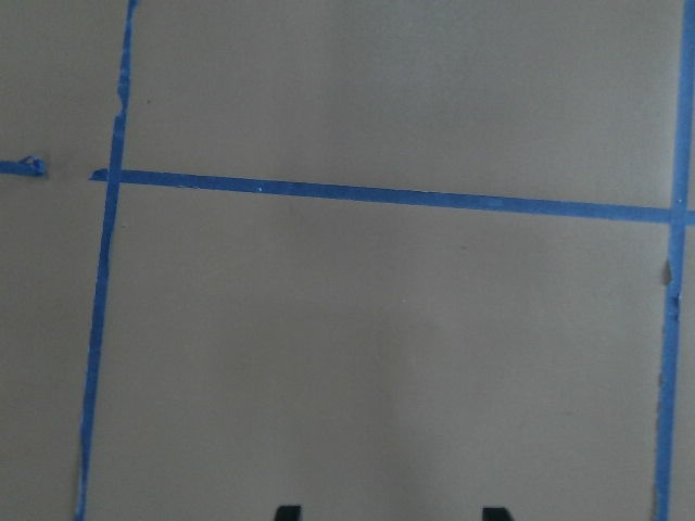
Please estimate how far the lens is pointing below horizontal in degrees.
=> 84
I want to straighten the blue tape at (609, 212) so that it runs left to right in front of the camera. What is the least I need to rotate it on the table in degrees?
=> 5
